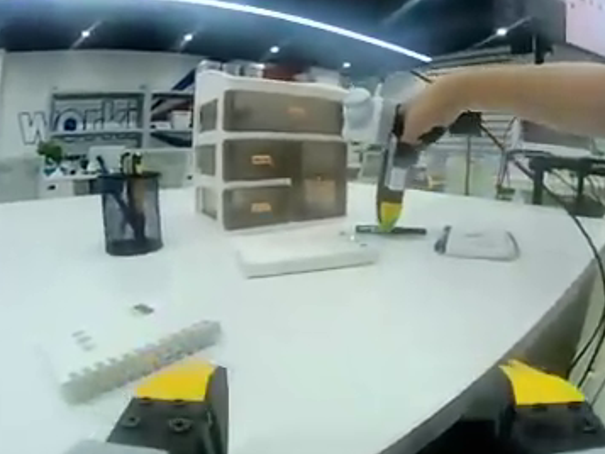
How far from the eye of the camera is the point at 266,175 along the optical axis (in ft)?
1.699

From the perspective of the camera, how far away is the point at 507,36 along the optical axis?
408.9cm

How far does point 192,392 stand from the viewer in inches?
3.73

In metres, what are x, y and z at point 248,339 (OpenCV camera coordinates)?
(-0.037, 0.074, 0.227)

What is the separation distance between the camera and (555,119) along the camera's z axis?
1.000 feet

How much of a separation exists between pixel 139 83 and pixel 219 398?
18.793 feet

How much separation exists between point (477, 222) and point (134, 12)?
4.764 meters

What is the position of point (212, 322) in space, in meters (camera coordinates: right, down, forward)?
(-0.059, 0.061, 0.219)

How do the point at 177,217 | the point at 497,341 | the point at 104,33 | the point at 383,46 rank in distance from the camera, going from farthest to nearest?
the point at 383,46
the point at 104,33
the point at 177,217
the point at 497,341

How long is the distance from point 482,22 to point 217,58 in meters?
4.238

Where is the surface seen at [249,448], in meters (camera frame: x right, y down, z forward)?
(-0.026, 0.094, 0.131)

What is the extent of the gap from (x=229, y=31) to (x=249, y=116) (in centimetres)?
492.8

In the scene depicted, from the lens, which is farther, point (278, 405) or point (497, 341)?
point (497, 341)

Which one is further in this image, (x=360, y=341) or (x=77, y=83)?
(x=77, y=83)

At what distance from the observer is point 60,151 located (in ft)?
8.597

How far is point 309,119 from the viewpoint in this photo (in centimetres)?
54.2

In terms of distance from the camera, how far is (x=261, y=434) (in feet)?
0.458

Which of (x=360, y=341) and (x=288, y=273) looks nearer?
(x=360, y=341)

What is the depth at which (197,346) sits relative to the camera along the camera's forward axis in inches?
8.14

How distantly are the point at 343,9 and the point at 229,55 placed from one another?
7.742 ft

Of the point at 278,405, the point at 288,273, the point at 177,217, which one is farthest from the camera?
the point at 177,217

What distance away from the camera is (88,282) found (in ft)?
1.023

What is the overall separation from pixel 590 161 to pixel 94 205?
1.239 meters
